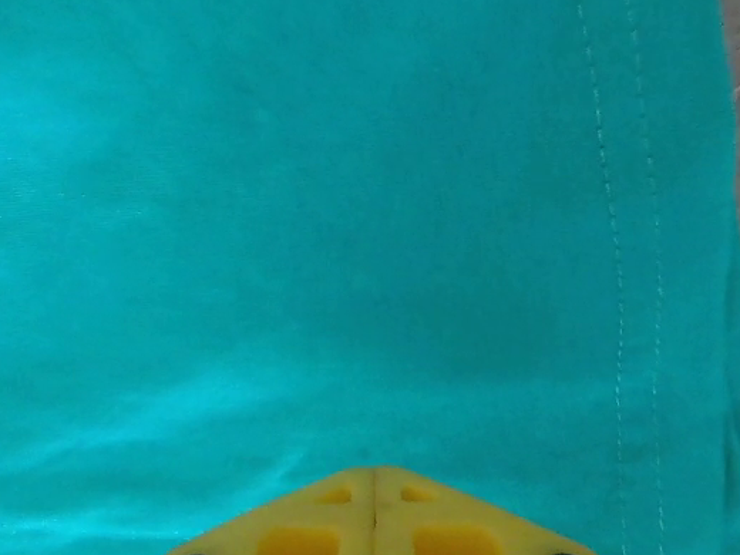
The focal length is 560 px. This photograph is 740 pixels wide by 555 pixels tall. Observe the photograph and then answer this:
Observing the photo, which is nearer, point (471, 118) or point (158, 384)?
point (471, 118)

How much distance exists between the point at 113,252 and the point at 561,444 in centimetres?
10.1

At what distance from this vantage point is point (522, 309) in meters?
0.10

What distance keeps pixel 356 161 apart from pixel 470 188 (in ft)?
0.07

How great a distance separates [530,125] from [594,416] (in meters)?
0.06

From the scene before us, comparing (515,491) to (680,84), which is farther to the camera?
(515,491)

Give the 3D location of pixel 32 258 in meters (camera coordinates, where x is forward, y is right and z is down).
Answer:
(0.118, -0.071, -0.004)

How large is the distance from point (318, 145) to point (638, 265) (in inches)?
2.41

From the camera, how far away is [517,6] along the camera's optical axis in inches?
3.41

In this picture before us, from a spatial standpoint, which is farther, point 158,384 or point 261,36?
point 158,384

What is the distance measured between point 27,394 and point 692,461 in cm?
14.9

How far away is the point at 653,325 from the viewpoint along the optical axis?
10.2cm

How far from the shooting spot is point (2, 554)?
0.15m

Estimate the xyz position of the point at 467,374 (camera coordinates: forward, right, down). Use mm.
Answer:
(112, 20, 20)

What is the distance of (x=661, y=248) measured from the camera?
9.7 centimetres

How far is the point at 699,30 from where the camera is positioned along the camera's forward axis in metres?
0.08

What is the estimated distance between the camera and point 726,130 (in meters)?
0.09

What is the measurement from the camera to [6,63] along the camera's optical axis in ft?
0.34

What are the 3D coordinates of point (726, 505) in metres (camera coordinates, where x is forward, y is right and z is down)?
(0.114, 0.075, 0.048)

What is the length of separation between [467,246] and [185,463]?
0.09 m

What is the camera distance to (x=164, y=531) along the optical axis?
0.456 feet
